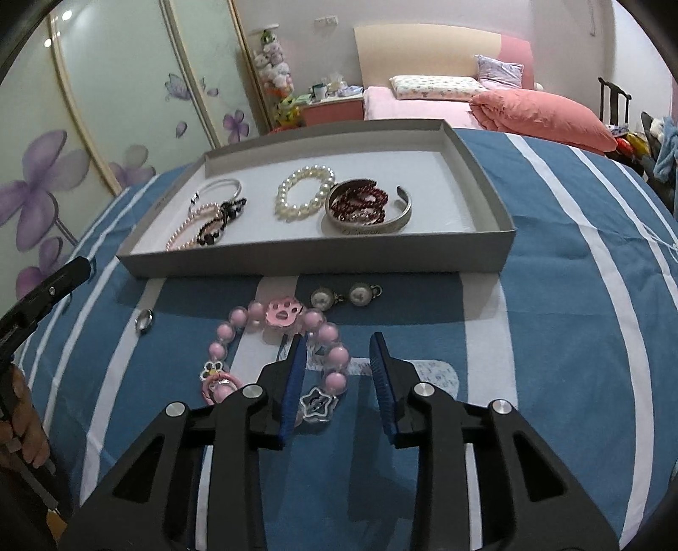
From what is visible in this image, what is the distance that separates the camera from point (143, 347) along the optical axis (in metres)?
0.16

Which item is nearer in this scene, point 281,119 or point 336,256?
point 336,256

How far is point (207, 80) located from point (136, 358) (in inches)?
68.67

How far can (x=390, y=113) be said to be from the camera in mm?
1211

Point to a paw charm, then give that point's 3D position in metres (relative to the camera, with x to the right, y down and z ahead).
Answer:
(284, 312), at (-0.032, 0.022, 0.149)

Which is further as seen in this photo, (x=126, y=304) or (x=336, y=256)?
(x=126, y=304)

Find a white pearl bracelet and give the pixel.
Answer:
(304, 193)

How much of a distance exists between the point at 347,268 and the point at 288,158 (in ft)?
0.69

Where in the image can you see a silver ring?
(144,321)

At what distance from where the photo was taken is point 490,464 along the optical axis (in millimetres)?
49

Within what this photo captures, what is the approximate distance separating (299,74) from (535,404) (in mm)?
2362

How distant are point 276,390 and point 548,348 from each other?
14.4 centimetres

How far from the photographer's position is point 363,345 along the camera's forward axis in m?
0.14

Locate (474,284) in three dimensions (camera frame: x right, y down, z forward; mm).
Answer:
(84, 6, 146)

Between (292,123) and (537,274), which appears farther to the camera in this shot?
(292,123)

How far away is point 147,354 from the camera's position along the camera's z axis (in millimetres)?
153

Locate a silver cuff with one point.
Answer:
[382,227]

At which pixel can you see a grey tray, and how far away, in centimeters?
(313, 258), 15.6 centimeters

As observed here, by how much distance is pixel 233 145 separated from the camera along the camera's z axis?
305mm

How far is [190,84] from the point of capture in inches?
40.01

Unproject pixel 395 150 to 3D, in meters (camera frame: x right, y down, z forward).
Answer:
(0.065, -0.142, 0.270)

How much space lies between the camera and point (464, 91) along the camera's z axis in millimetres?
1237
